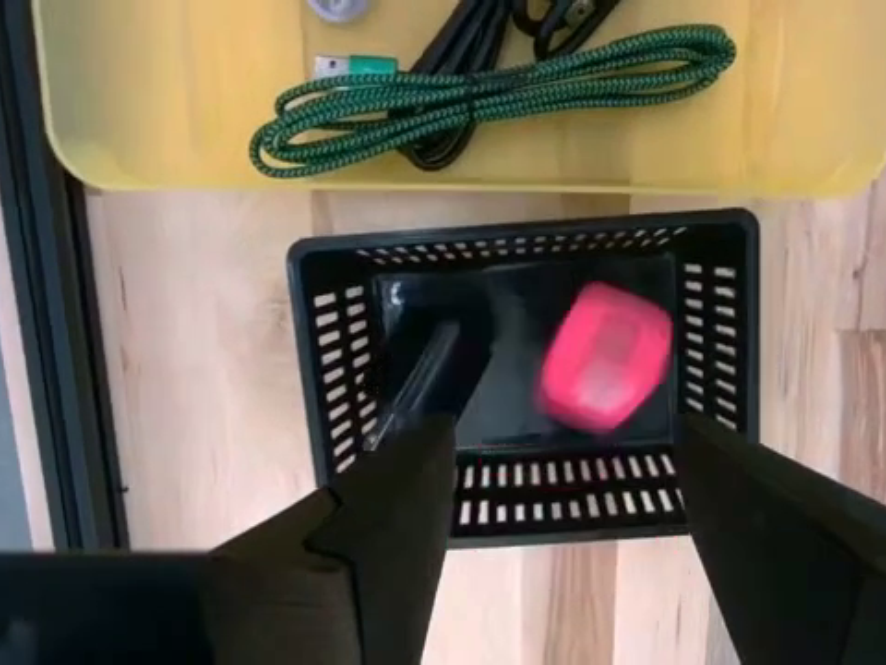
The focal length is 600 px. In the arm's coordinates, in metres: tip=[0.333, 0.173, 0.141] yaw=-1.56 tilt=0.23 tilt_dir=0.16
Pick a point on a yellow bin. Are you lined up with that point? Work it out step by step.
Yellow bin: at (168, 71)
Going straight down, the gripper lands at: (553, 349)
Gap right in the picture ≈ -0.146 m
Gap up in the picture ≈ 0.106 m
Picture right, in the arm's axes = (cos(yaw), sin(yaw)) = (cos(-1.56), sin(-1.56)) = (0.011, -1.000)
Picture up, in the arm's axes = (-sin(yaw), cos(yaw)) = (1.000, 0.011)
Move = gap right · picture right + gap up · picture up = -0.146 · (0.011, -1.000) + 0.106 · (1.000, 0.011) = (0.104, 0.147) m
Goal = tip + move = (0.333, 0.173) + (0.104, 0.147) = (0.437, 0.320) m
Distance to move = √(0.104² + 0.147²) = 0.180 m
Lined up (within 0.02 m)? 0.180 ≥ 0.02, so no
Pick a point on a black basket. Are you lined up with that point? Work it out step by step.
Black basket: at (558, 486)
Going straight down, the gripper lands at: (553, 349)
Gap right in the picture ≈ 0.001 m
Gap up in the picture ≈ -0.055 m
Picture right, in the arm's axes = (cos(yaw), sin(yaw)) = (cos(-1.56), sin(-1.56)) = (0.011, -1.000)
Picture up, in the arm's axes = (-sin(yaw), cos(yaw)) = (1.000, 0.011)
Move = gap right · picture right + gap up · picture up = 0.001 · (0.011, -1.000) + (-0.055) · (1.000, 0.011) = (-0.055, -0.002) m
Goal = tip + move = (0.333, 0.173) + (-0.055, -0.002) = (0.278, 0.171) m
Distance to move = √((-0.055)² + (-0.002)²) = 0.055 m
Lined up (within 0.02 m)? 0.055 ≥ 0.02, so no
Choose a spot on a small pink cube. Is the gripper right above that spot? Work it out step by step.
Small pink cube: at (604, 372)
Going straight down, the gripper lands at: (553, 349)
Gap right in the picture ≈ 0.019 m
Gap up in the picture ≈ -0.008 m
Picture right, in the arm's axes = (cos(yaw), sin(yaw)) = (cos(-1.56), sin(-1.56)) = (0.011, -1.000)
Picture up, in the arm's axes = (-sin(yaw), cos(yaw)) = (1.000, 0.011)
Move = gap right · picture right + gap up · picture up = 0.019 · (0.011, -1.000) + (-0.008) · (1.000, 0.011) = (-0.008, -0.019) m
Goal = tip + move = (0.333, 0.173) + (-0.008, -0.019) = (0.325, 0.154) m
Distance to move = √((-0.008)² + (-0.019)²) = 0.021 m
Lined up (within 0.02 m)? 0.021 ≥ 0.02, so no
